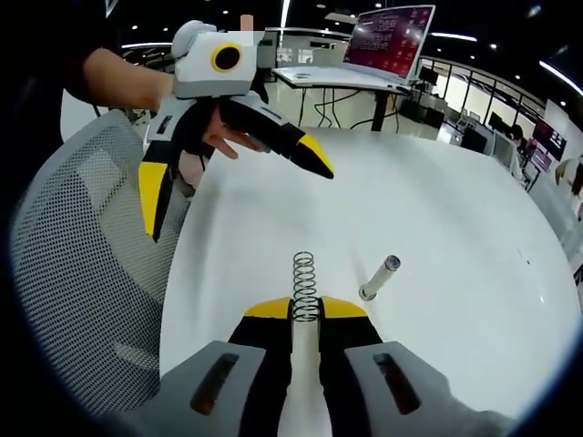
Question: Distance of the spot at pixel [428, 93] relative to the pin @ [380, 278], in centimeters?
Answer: 546.2 centimeters or so.

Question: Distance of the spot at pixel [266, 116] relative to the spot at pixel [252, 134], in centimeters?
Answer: 2.6 centimeters or so.

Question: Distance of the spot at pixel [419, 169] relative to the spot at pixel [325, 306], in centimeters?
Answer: 36.9 centimeters or so.

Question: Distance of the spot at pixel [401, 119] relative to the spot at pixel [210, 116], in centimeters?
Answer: 472.2 centimeters or so.

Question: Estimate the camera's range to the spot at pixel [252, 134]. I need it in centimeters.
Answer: Roughly 18.4 centimeters.

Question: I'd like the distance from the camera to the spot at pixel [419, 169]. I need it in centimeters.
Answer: Roughly 34.1 centimeters.

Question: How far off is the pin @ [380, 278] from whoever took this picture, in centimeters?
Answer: Roughly 13.4 centimeters.

